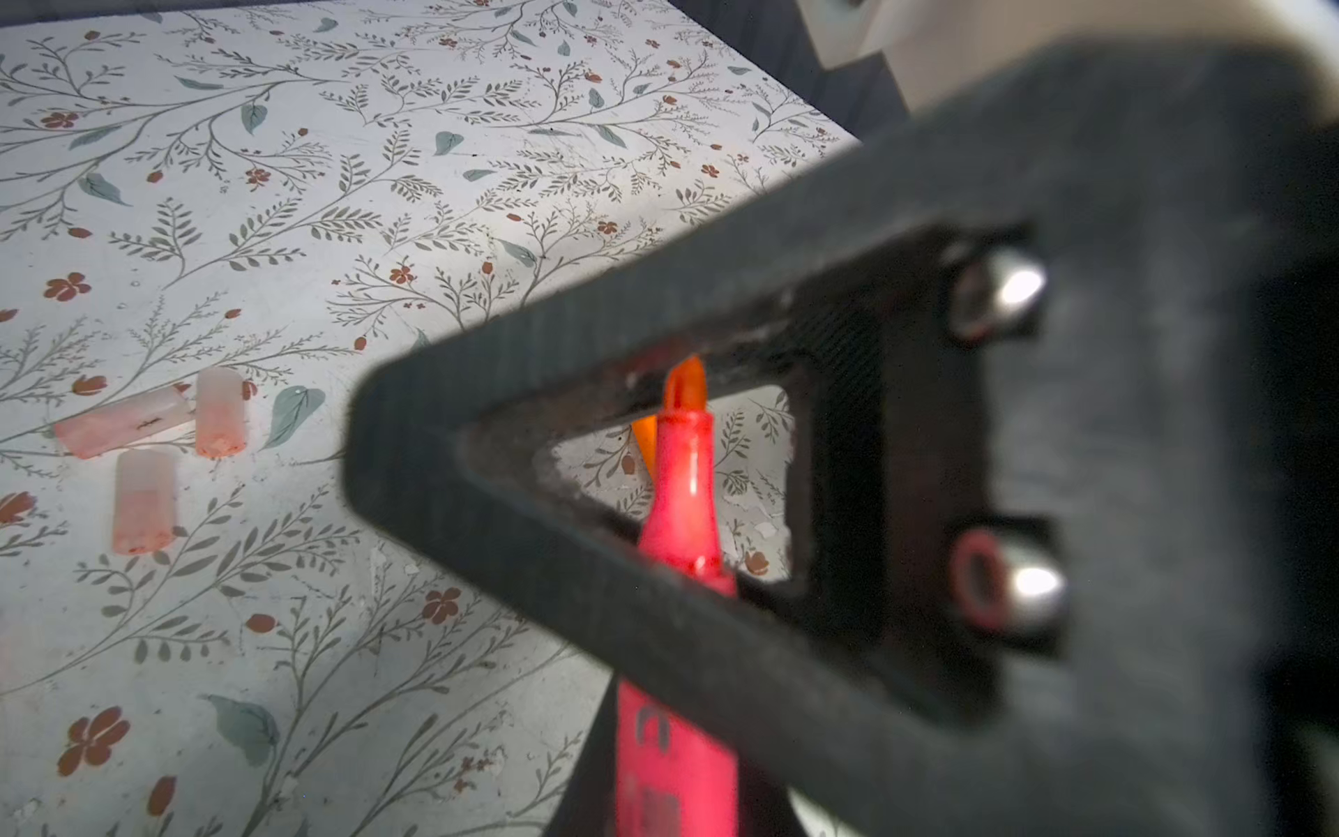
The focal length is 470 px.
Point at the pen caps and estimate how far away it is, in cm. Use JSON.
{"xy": [146, 499], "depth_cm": 18.6}
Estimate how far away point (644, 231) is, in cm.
34.6
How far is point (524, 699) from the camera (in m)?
0.18
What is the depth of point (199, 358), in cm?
22.3
